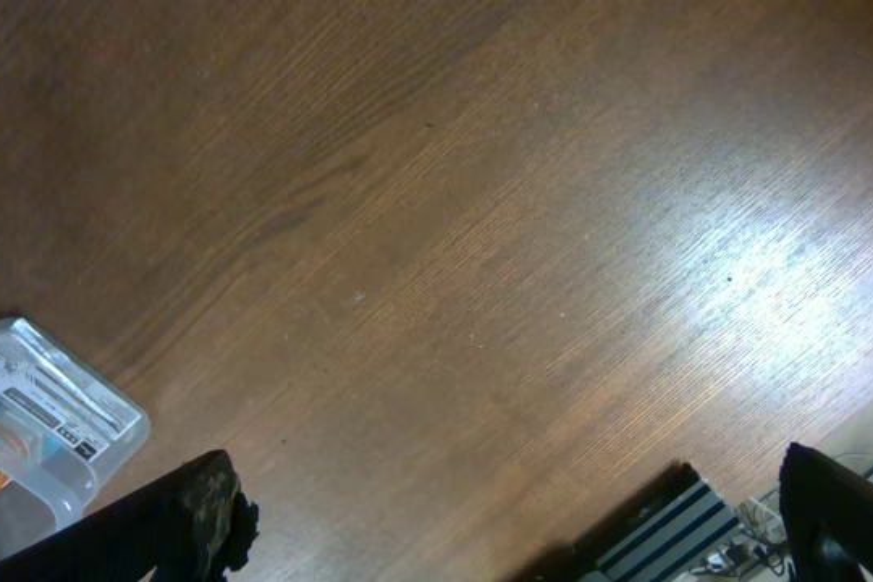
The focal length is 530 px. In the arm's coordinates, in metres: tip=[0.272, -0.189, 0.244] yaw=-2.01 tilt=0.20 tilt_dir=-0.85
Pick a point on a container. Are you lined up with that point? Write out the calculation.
Container: at (62, 427)
Spot straight below the gripper: (459, 248)
Gap right in the image ≈ -0.223 m
Gap up in the image ≈ -0.089 m
Image right, in the arm's axes = (cos(yaw), sin(yaw)) = (cos(-2.01), sin(-2.01)) = (-0.425, -0.905)
Image up, in the arm's axes = (-sin(yaw), cos(yaw)) = (0.905, -0.425)
Move = gap right × image right + gap up × image up = -0.223 × (-0.425, -0.905) + (-0.089) × (0.905, -0.425) = (0.014, 0.240) m
New position = tip + move = (0.272, -0.189) + (0.014, 0.240) = (0.286, 0.051) m
Length of the move = √(0.014² + 0.240²) = 0.240 m
Lined up (within 0.02 m)? 0.240 ≥ 0.02, so no
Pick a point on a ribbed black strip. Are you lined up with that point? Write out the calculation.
Ribbed black strip: at (673, 514)
Spot straight below the gripper: (459, 248)
Gap right in the image ≈ 0.158 m
Gap up in the image ≈ -0.200 m
Image right, in the arm's axes = (cos(yaw), sin(yaw)) = (cos(-2.01), sin(-2.01)) = (-0.425, -0.905)
Image up, in the arm's axes = (-sin(yaw), cos(yaw)) = (0.905, -0.425)
Move = gap right × image right + gap up × image up = 0.158 × (-0.425, -0.905) + (-0.200) × (0.905, -0.425) = (-0.248, -0.058) m
New position = tip + move = (0.272, -0.189) + (-0.248, -0.058) = (0.024, -0.247) m
Length of the move = √((-0.248)² + (-0.058)²) = 0.255 m
Lined up (within 0.02 m)? 0.255 ≥ 0.02, so no
